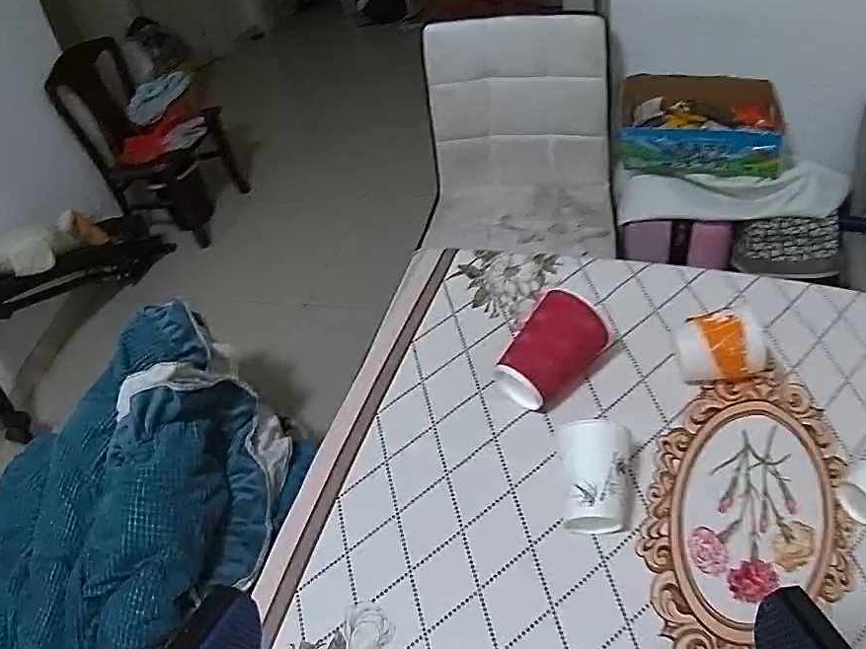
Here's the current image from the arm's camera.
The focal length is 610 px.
If someone behind the camera can't find the red cup located at (555,347), should I say check to the right or left of the orange-and-white cup located at (720,347)? Answer: left
Suppose something hits the red cup located at (555,347) on the side next to the orange-and-white cup located at (720,347). Does the red cup located at (555,347) move right or left in the image? Answer: left
Gust hitting the white flowered cup located at (596,478) on its centre-facing side: would it move right or left in the photo? Answer: right
Is the white flowered cup located at (596,478) neither right of the centre nor in the exact middle of the photo? Answer: no
